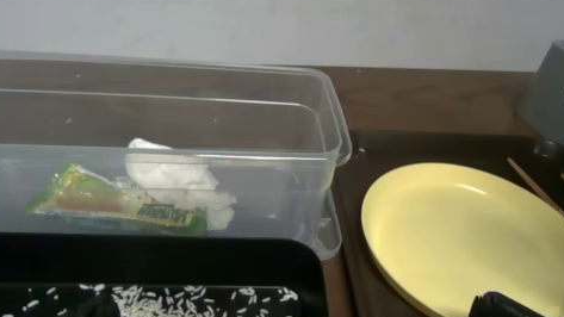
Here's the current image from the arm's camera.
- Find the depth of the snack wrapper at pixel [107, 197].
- Roughly 25.4cm
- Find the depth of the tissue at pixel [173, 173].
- Roughly 24.2cm
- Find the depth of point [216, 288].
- Roughly 26.5cm
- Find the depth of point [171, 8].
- Roughly 53.2cm
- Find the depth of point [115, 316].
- Roughly 9.5cm
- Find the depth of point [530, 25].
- Roughly 60.6cm
